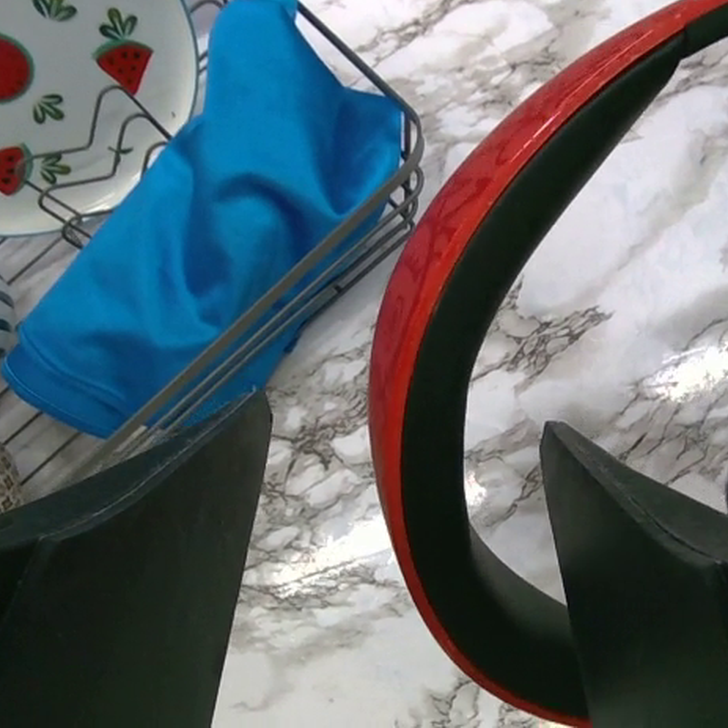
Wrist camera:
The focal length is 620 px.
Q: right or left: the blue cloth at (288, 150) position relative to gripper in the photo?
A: Left.
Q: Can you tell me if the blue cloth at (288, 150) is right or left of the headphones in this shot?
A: Left.
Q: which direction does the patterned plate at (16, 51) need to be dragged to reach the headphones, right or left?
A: Right.
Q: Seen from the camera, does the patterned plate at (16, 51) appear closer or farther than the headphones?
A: Farther.
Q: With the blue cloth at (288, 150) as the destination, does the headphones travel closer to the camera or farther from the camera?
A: Farther.
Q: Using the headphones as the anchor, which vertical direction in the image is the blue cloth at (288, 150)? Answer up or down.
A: Up.
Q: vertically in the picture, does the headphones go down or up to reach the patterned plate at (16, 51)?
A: Up.
